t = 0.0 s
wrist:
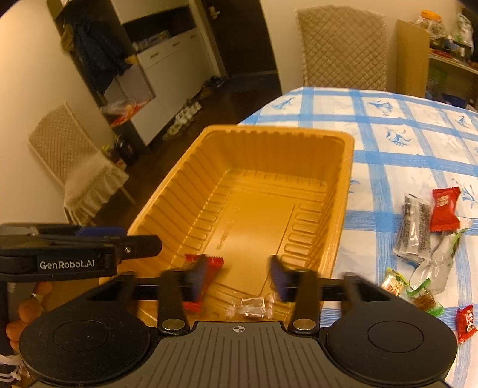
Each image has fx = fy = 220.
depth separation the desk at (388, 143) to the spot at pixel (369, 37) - 36 cm
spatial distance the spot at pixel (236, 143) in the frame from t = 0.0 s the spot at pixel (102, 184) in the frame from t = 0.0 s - 135 cm
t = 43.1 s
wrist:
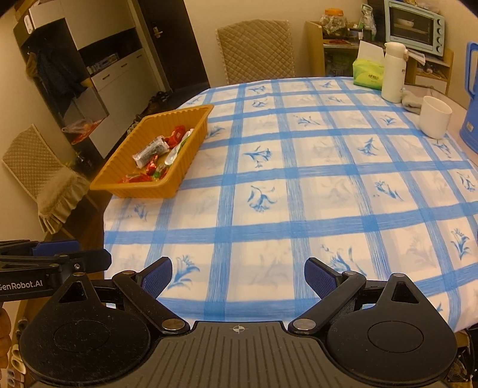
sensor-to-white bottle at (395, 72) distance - 42 cm
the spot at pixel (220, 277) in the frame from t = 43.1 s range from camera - 29 cm
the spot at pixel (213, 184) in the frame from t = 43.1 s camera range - 41 cm
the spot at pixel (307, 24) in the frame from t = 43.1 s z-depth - 99 cm
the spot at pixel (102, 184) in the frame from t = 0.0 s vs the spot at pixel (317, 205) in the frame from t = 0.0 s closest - The spot at pixel (317, 205) in the frame from t = 0.0 s
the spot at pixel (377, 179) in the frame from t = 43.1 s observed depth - 34 cm
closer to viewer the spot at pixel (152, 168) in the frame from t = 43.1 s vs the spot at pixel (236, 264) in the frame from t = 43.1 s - The spot at pixel (236, 264) in the frame from t = 43.1 s
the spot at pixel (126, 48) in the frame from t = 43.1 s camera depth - 217 cm
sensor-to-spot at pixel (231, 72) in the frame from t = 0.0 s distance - 280 cm
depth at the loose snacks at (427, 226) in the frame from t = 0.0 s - 18 cm
